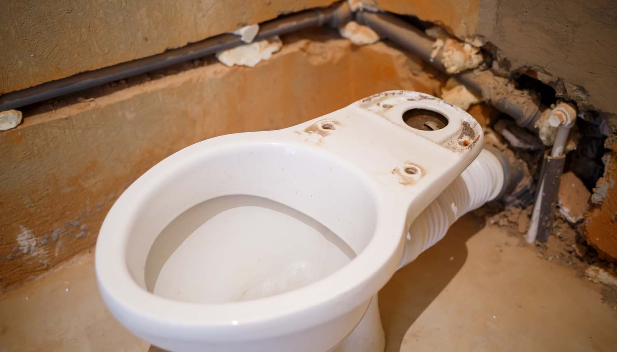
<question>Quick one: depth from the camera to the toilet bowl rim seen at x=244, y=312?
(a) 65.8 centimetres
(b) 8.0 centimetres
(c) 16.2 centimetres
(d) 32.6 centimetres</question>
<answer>a</answer>
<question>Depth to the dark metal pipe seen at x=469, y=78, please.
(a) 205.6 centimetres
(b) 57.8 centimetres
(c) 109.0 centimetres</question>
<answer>c</answer>
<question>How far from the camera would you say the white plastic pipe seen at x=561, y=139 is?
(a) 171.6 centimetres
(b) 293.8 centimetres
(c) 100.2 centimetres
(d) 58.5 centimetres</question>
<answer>c</answer>
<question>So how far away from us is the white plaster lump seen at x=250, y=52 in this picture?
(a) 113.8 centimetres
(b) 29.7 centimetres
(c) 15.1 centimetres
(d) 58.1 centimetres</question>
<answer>a</answer>
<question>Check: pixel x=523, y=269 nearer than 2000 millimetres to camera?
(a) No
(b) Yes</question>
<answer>b</answer>
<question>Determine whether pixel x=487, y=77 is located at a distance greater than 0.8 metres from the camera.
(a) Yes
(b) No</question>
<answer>a</answer>
